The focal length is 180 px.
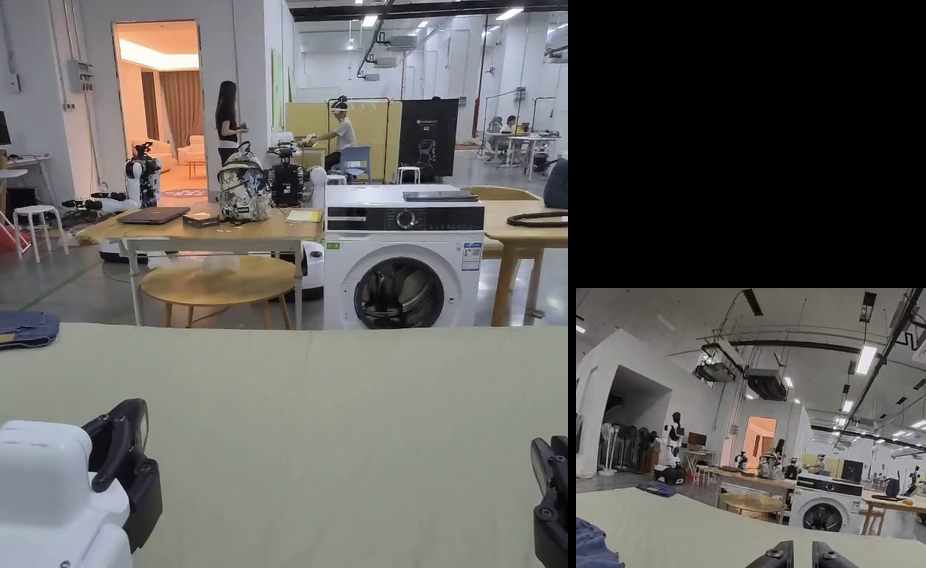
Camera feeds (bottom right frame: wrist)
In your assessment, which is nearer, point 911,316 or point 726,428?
point 911,316

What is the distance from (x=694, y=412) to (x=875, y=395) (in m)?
8.110

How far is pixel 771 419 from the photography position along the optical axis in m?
7.003

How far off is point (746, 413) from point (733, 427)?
76.5cm

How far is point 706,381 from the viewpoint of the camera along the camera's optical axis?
279.87 inches

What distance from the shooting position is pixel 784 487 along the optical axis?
5.074 feet

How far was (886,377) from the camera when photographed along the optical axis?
642.4 cm

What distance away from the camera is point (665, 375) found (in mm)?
5004

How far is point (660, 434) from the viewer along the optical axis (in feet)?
16.785

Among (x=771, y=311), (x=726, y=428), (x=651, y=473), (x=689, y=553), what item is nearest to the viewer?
(x=689, y=553)

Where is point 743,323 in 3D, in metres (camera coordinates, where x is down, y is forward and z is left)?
(-3.753, 6.163, 0.463)

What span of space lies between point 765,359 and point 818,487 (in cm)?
752.9

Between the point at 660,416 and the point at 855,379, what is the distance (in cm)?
798.6

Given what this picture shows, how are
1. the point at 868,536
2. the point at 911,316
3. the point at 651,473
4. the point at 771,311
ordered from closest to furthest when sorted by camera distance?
the point at 868,536 < the point at 911,316 < the point at 651,473 < the point at 771,311

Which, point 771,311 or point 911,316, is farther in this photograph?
point 771,311

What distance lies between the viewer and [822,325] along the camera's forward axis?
5149 mm

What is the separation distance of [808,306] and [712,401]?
4.547m

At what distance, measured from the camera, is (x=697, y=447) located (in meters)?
5.766

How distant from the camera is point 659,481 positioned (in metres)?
3.741

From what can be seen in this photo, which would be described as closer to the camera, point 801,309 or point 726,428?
point 801,309

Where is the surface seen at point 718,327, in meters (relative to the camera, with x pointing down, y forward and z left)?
(-3.814, 6.537, 1.436)

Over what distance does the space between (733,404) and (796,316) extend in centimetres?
370.9

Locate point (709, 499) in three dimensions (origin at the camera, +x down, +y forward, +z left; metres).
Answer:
(1.286, 3.250, 0.818)
